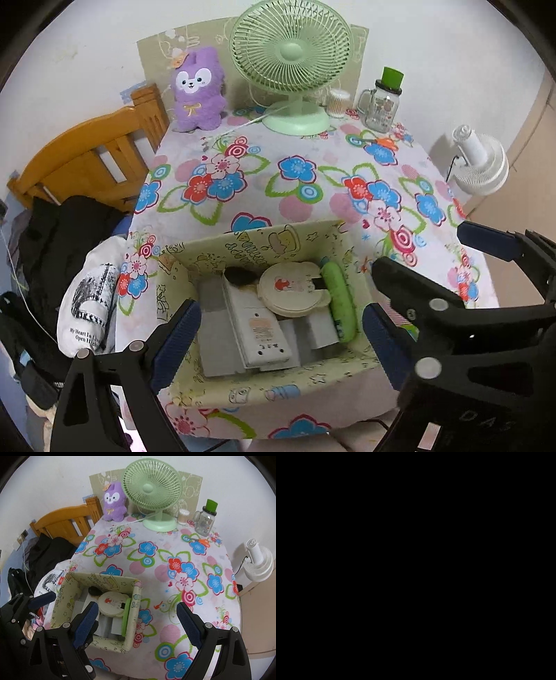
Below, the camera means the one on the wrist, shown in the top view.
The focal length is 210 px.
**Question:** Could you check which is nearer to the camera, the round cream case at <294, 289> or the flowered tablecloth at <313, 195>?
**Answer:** the round cream case

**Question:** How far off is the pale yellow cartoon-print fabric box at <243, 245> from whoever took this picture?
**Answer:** 215mm

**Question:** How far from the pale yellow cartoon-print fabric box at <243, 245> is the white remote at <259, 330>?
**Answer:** 86mm

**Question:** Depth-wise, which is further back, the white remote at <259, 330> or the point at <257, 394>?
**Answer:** the white remote at <259, 330>

